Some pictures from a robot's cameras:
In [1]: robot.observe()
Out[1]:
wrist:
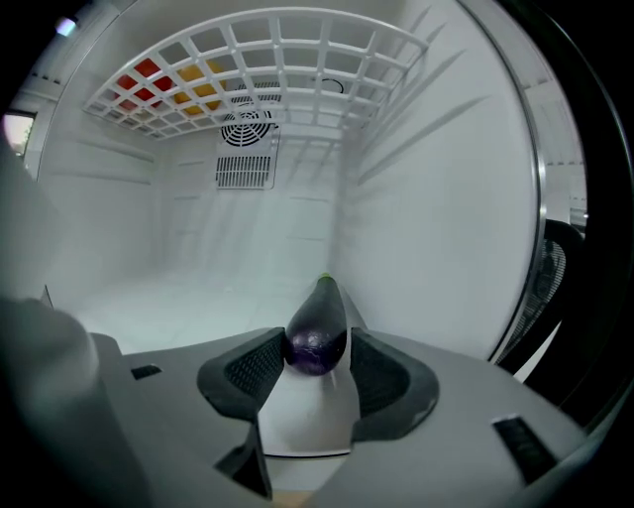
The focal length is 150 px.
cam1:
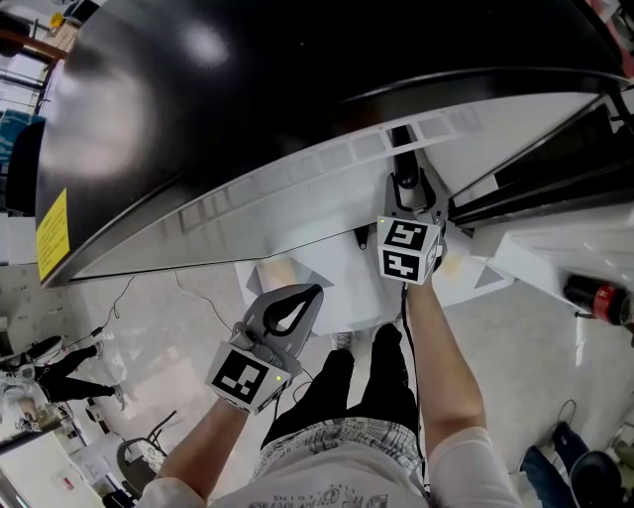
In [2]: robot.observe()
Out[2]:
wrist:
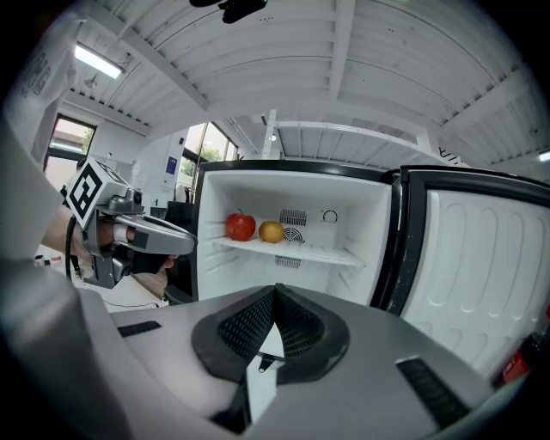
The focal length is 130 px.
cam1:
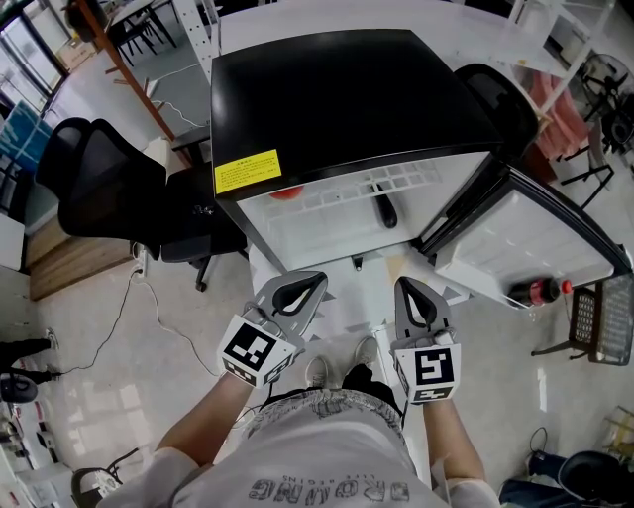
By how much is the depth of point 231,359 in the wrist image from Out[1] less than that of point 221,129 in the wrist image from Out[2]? 430.9 cm
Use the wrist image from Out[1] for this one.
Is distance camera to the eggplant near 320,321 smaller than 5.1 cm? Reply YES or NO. NO
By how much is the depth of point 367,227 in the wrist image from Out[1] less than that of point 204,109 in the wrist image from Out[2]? 143.9 cm
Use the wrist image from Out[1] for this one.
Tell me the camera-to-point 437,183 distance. 6.3 cm
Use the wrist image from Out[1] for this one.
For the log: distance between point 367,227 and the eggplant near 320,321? 9.9 cm
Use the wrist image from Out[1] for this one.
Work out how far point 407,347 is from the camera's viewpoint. 6.6 cm
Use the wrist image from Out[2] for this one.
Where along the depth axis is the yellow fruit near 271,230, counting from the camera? 32.9 cm
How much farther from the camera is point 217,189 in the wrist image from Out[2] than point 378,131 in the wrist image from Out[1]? 17.0 cm
